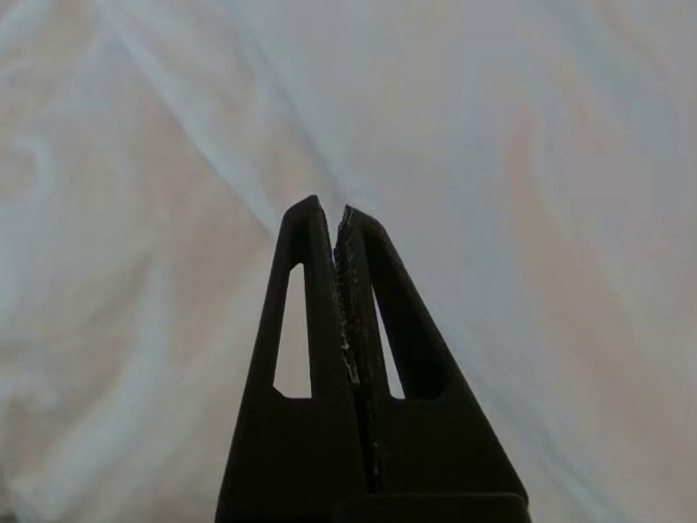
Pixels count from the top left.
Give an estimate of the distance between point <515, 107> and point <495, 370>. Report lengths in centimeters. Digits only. 11.3
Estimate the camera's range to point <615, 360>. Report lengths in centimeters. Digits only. 24.2
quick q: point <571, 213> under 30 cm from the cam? Yes
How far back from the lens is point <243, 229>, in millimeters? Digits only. 243
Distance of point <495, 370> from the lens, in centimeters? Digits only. 24.3
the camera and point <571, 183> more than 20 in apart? No
